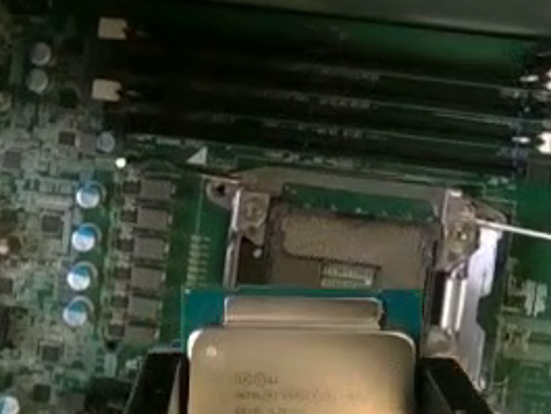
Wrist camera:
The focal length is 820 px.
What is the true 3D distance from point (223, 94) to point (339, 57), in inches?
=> 1.7
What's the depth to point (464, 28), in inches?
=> 11.0
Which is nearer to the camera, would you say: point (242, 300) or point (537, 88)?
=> point (242, 300)
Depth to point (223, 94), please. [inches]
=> 11.2
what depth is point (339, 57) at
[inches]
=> 11.2
